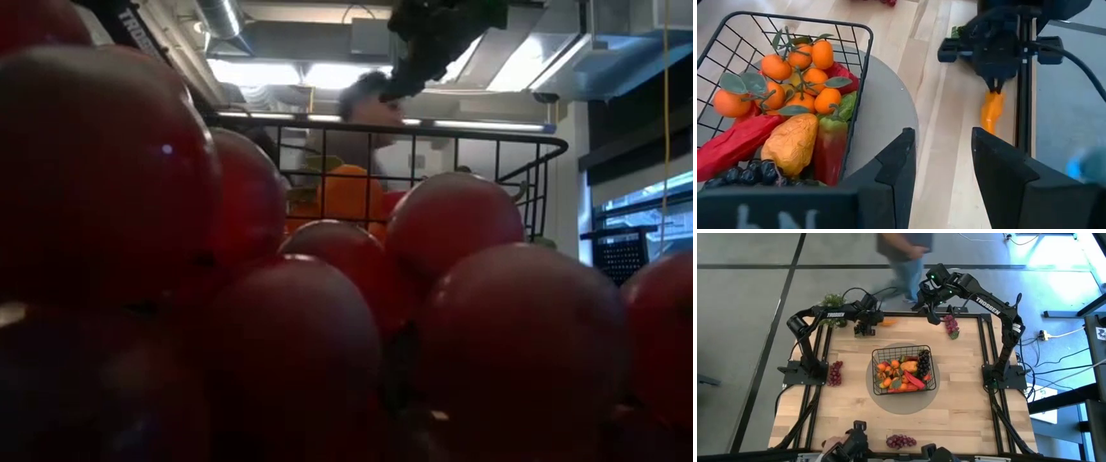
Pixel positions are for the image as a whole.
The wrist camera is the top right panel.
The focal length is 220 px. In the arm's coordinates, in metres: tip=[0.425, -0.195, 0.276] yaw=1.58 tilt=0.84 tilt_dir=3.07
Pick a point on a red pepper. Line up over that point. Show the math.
Red pepper: at (728, 148)
Spot straight below the gripper: (909, 195)
Offset right in the image ≈ -0.241 m
Offset up in the image ≈ 0.046 m
Image right, in the arm's axes = (cos(yaw), sin(yaw)) = (cos(1.58), sin(1.58)) = (-0.009, 1.000)
Image up, in the arm's axes = (-sin(yaw), cos(yaw)) = (-1.000, -0.009)
Move = offset right · image right + offset up · image up = -0.241 · (-0.009, 1.000) + 0.046 · (-1.000, -0.009) = (-0.044, -0.241) m
Target = tip + move = (0.425, -0.195) + (-0.044, -0.241) = (0.381, -0.436) m
Distance to move = √((-0.044)² + (-0.241)²) = 0.245 m
Lined up already (within 0.02 m)? 0.245 ≥ 0.02, so no
